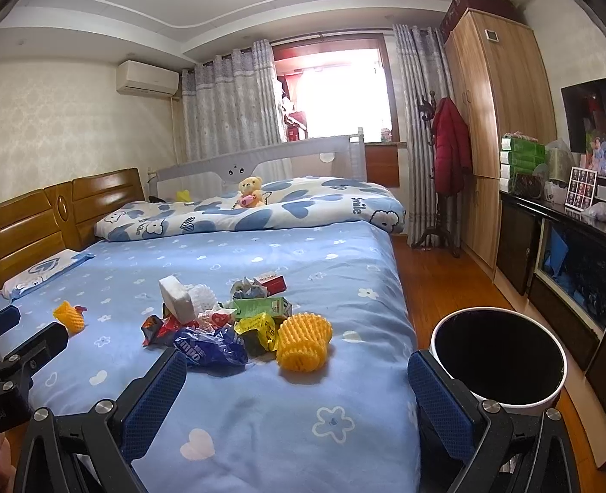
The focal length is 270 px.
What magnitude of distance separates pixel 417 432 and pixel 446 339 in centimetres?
13.0

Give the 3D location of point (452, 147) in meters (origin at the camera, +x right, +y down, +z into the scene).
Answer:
(1.078, -0.736, 1.603)

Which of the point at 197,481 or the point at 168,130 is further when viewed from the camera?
the point at 168,130

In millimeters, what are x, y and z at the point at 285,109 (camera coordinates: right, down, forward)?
(-166, -1396, 2428)

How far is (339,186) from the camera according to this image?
1.371m

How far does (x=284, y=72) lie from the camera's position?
255.3 centimetres

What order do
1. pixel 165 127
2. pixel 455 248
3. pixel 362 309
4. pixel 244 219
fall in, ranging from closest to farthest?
pixel 362 309, pixel 244 219, pixel 455 248, pixel 165 127

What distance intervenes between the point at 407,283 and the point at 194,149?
2.369 metres

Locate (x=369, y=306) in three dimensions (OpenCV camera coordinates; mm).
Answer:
(113, 99, 428)

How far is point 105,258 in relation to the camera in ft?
3.543

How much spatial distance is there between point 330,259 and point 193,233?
891 millimetres

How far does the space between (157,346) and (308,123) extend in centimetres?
269.3

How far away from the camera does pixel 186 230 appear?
4.209ft

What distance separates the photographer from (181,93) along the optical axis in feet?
7.486

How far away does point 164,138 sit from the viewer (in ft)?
7.444

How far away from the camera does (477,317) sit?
0.307 meters

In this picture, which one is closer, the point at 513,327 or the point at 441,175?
the point at 513,327

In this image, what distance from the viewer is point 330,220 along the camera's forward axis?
1.089 metres

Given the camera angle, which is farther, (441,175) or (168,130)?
(168,130)

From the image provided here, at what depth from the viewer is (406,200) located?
226.6cm

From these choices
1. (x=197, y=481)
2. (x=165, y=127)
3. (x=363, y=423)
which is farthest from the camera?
(x=165, y=127)

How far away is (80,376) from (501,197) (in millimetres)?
1912

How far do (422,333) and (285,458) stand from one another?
1089mm
